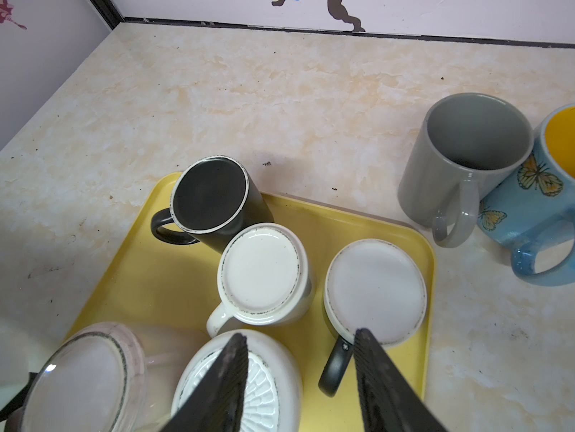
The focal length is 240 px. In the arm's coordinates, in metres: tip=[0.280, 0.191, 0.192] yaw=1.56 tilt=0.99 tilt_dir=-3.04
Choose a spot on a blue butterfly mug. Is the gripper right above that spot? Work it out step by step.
Blue butterfly mug: at (545, 207)
Going straight down, the gripper lands at: (325, 346)
Gap right in the image ≈ 0.188 m
Gap up in the image ≈ 0.089 m
Image right, in the arm's axes = (cos(yaw), sin(yaw)) = (cos(1.56), sin(1.56)) = (0.011, 1.000)
Image up, in the arm's axes = (-sin(yaw), cos(yaw)) = (-1.000, 0.011)
Move = gap right × image right + gap up × image up = 0.188 × (0.011, 1.000) + 0.089 × (-1.000, 0.011) = (-0.087, 0.189) m
New position = tip + move = (0.280, 0.191) + (-0.087, 0.189) = (0.193, 0.380) m
Length of the move = √((-0.087)² + 0.189²) = 0.208 m
Lined up (within 0.02 m)? 0.208 ≥ 0.02, so no
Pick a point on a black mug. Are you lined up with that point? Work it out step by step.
Black mug: at (217, 201)
Going straight down, the gripper lands at: (325, 346)
Gap right in the image ≈ -0.088 m
Gap up in the image ≈ 0.112 m
Image right, in the arm's axes = (cos(yaw), sin(yaw)) = (cos(1.56), sin(1.56)) = (0.011, 1.000)
Image up, in the arm's axes = (-sin(yaw), cos(yaw)) = (-1.000, 0.011)
Move = gap right × image right + gap up × image up = -0.088 × (0.011, 1.000) + 0.112 × (-1.000, 0.011) = (-0.113, -0.087) m
New position = tip + move = (0.280, 0.191) + (-0.113, -0.087) = (0.167, 0.104) m
Length of the move = √((-0.113)² + (-0.087)²) = 0.143 m
Lined up (within 0.02 m)? 0.143 ≥ 0.02, so no
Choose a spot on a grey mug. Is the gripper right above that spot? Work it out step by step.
Grey mug: at (473, 144)
Going straight down, the gripper lands at: (325, 346)
Gap right in the image ≈ 0.167 m
Gap up in the image ≈ 0.169 m
Image right, in the arm's axes = (cos(yaw), sin(yaw)) = (cos(1.56), sin(1.56)) = (0.011, 1.000)
Image up, in the arm's axes = (-sin(yaw), cos(yaw)) = (-1.000, 0.011)
Move = gap right × image right + gap up × image up = 0.167 × (0.011, 1.000) + 0.169 × (-1.000, 0.011) = (-0.167, 0.169) m
New position = tip + move = (0.280, 0.191) + (-0.167, 0.169) = (0.113, 0.360) m
Length of the move = √((-0.167)² + 0.169²) = 0.238 m
Lined up (within 0.02 m)? 0.238 ≥ 0.02, so no
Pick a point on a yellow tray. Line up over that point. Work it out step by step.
Yellow tray: at (157, 285)
Going straight down, the gripper lands at: (325, 346)
Gap right in the image ≈ -0.205 m
Gap up in the image ≈ 0.065 m
Image right, in the arm's axes = (cos(yaw), sin(yaw)) = (cos(1.56), sin(1.56)) = (0.011, 1.000)
Image up, in the arm's axes = (-sin(yaw), cos(yaw)) = (-1.000, 0.011)
Move = gap right × image right + gap up × image up = -0.205 × (0.011, 1.000) + 0.065 × (-1.000, 0.011) = (-0.067, -0.204) m
New position = tip + move = (0.280, 0.191) + (-0.067, -0.204) = (0.213, -0.013) m
Length of the move = √((-0.067)² + (-0.204)²) = 0.215 m
Lined up before the move (within 0.02 m)? 0.215 ≥ 0.02, so no
